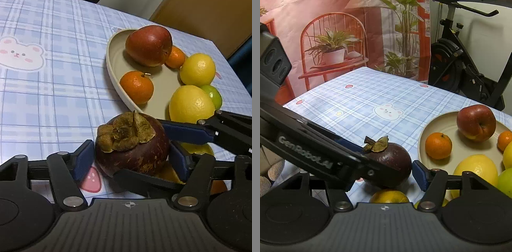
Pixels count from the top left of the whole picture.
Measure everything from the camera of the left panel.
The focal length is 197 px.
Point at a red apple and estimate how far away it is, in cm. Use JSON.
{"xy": [148, 48], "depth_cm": 24.7}
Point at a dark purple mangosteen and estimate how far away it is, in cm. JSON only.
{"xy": [134, 148], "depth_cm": 13.0}
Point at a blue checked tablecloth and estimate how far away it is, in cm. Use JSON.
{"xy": [4, 83], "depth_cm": 16.3}
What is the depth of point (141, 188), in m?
0.111
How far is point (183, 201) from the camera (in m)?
0.061
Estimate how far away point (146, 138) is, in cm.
13.2
